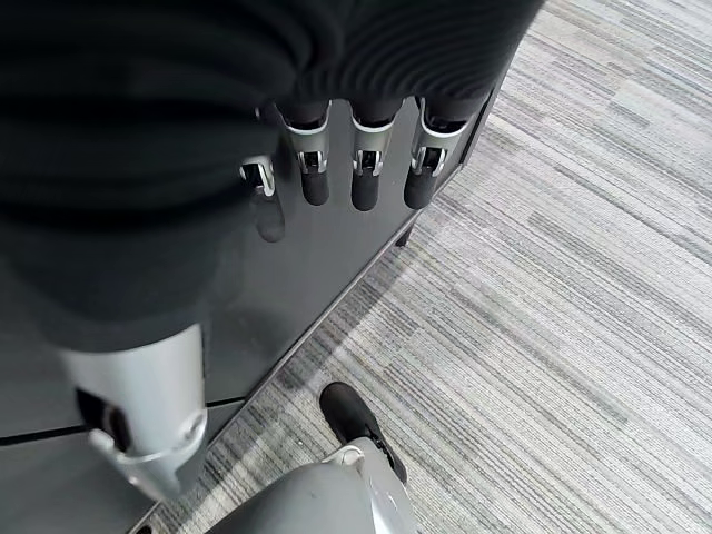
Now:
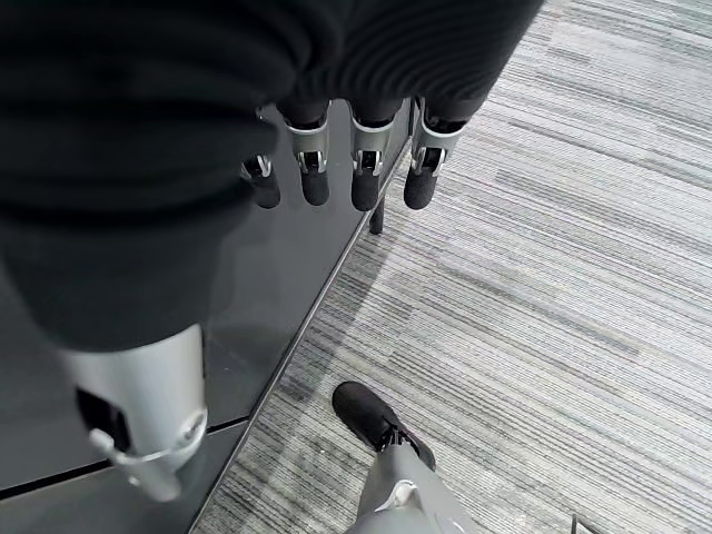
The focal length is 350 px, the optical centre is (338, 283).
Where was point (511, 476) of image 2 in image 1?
[475, 511]
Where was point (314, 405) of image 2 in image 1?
[302, 397]
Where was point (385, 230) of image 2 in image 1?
[408, 244]
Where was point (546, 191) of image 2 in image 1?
[575, 244]
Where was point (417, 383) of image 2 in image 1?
[406, 400]
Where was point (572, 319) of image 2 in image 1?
[570, 374]
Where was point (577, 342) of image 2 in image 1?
[570, 397]
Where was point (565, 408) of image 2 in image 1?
[543, 458]
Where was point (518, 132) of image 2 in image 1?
[562, 179]
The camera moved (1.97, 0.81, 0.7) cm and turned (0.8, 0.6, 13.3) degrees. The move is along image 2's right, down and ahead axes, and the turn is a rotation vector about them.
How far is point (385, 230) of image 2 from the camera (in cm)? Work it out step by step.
Match in image 1: (408, 244)
Lens distortion: small
Corrected for the turn = (408, 244) rotated by (-0.8, -0.6, -13.3) degrees = (394, 234)
Disparity in x = 394 - 385 = 9 px, too small to triangulate
Depth by eye ≈ 67.5 cm
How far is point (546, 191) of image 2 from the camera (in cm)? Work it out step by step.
Match in image 1: (575, 244)
Lens distortion: small
Corrected for the turn = (575, 244) rotated by (-0.8, -0.6, -13.3) degrees = (555, 197)
Disparity in x = 555 - 546 = 9 px, too small to triangulate
Depth by eye ≈ 65.5 cm
